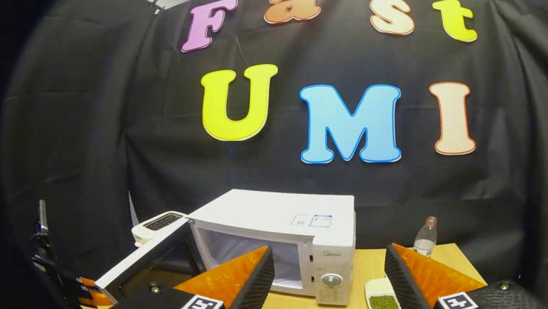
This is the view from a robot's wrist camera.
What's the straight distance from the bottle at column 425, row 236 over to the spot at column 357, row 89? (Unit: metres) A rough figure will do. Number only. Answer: 0.57
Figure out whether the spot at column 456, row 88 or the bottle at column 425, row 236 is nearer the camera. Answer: bottle at column 425, row 236
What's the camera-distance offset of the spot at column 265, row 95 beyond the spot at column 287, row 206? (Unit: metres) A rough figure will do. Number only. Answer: 0.17
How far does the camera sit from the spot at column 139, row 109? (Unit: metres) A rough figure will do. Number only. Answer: 0.91
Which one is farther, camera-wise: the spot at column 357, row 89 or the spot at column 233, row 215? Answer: spot at column 357, row 89
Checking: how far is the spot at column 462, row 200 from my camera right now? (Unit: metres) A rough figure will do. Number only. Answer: 0.57
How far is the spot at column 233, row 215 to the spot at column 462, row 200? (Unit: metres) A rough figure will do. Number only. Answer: 0.77
